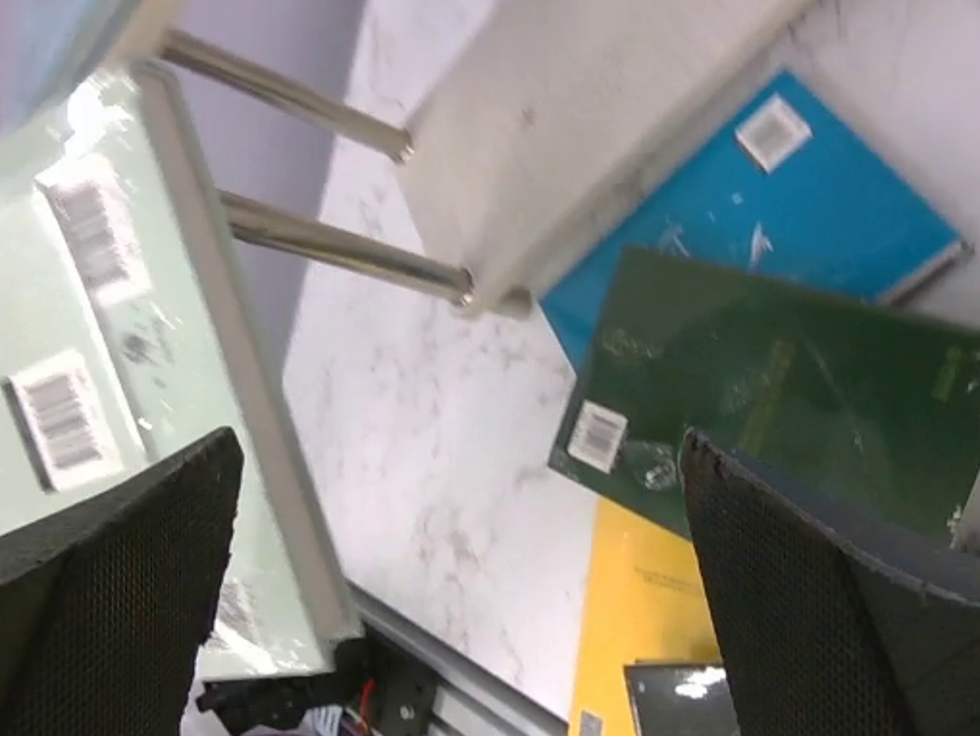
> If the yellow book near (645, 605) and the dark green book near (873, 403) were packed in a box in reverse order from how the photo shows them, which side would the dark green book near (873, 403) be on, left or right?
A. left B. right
A. left
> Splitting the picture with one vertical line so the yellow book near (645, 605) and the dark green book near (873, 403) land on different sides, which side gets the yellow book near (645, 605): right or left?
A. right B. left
B. left
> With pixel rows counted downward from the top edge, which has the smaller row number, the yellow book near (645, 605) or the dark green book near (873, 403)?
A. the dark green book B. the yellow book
A. the dark green book
